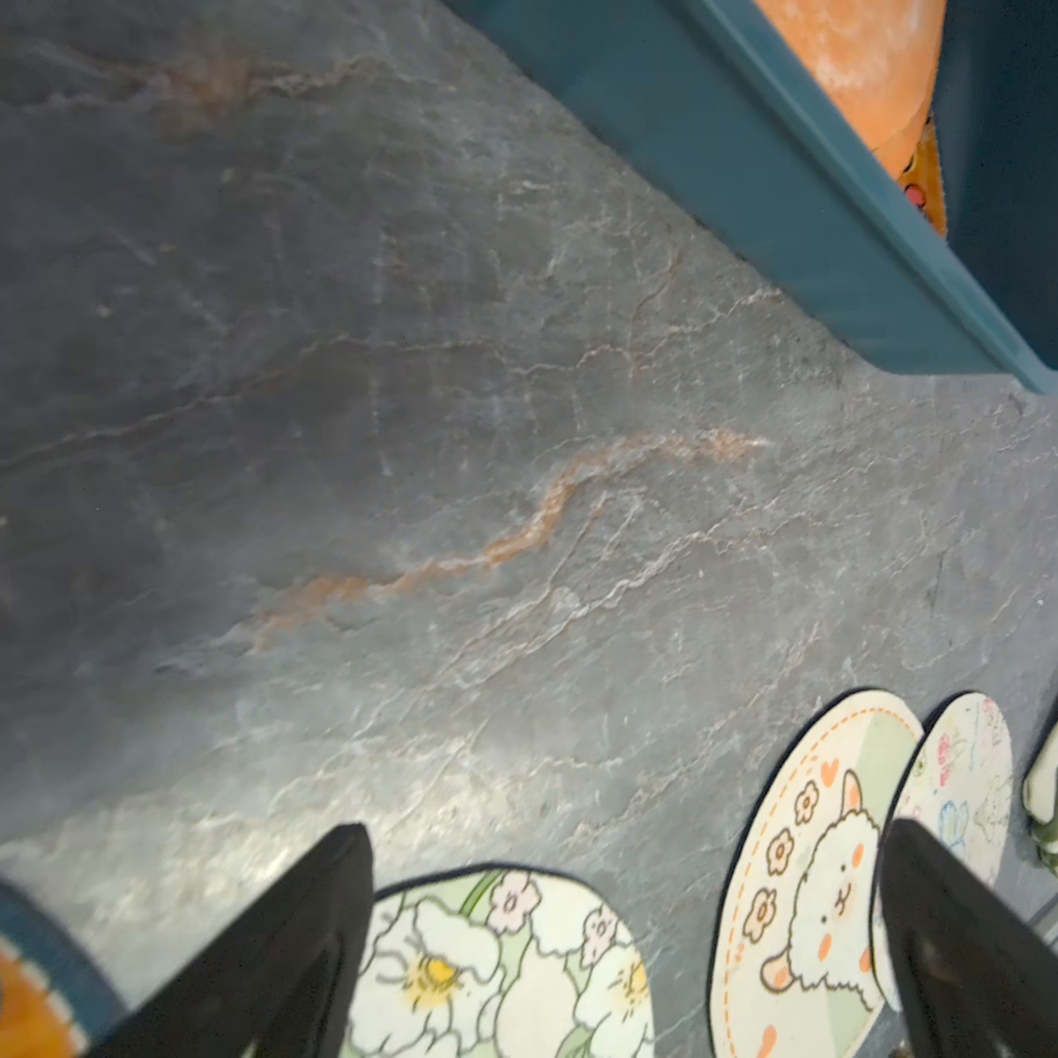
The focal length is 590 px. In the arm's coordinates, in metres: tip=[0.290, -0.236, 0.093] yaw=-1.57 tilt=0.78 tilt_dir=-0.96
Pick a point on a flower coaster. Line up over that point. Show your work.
Flower coaster: pixel (501, 957)
Going straight down, the gripper lands at: (425, 718)
Error right in the picture ≈ 0.022 m
Error up in the picture ≈ -0.072 m
Picture right, in the arm's axes = (cos(yaw), sin(yaw)) = (cos(-1.57), sin(-1.57)) = (0.001, -1.000)
Picture up, in the arm's axes = (-sin(yaw), cos(yaw)) = (1.000, 0.001)
Move = error right × picture right + error up × picture up = 0.022 × (0.001, -1.000) + (-0.072) × (1.000, 0.001) = (-0.072, -0.022) m
Goal = tip + move = (0.290, -0.236) + (-0.072, -0.022) = (0.218, -0.258) m
Distance to move = √((-0.072)² + (-0.022)²) = 0.075 m
Lined up before moving (within 0.02 m)? 0.075 ≥ 0.02, so no
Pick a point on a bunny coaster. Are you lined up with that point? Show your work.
Bunny coaster: pixel (800, 938)
Going straight down, the gripper lands at: (425, 718)
Error right in the picture ≈ 0.167 m
Error up in the picture ≈ -0.132 m
Picture right, in the arm's axes = (cos(yaw), sin(yaw)) = (cos(-1.57), sin(-1.57)) = (0.001, -1.000)
Picture up, in the arm's axes = (-sin(yaw), cos(yaw)) = (1.000, 0.001)
Move = error right × picture right + error up × picture up = 0.167 × (0.001, -1.000) + (-0.132) × (1.000, 0.001) = (-0.132, -0.167) m
Goal = tip + move = (0.290, -0.236) + (-0.132, -0.167) = (0.158, -0.403) m
Distance to move = √((-0.132)² + (-0.167)²) = 0.213 m
Lined up (within 0.02 m)? 0.213 ≥ 0.02, so no
